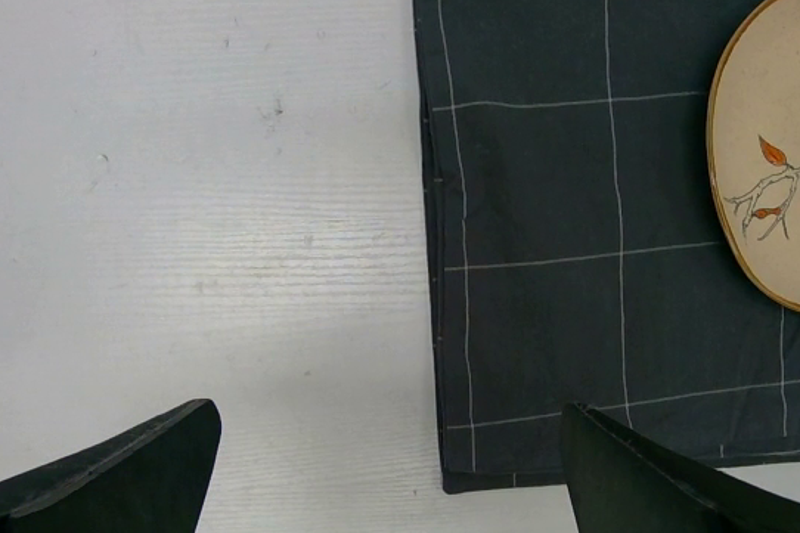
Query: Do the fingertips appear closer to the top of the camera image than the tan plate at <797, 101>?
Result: no
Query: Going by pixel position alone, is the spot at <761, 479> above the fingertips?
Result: no
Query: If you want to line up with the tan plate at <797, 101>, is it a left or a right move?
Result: right
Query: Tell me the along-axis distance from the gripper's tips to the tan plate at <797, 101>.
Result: about 0.240 metres
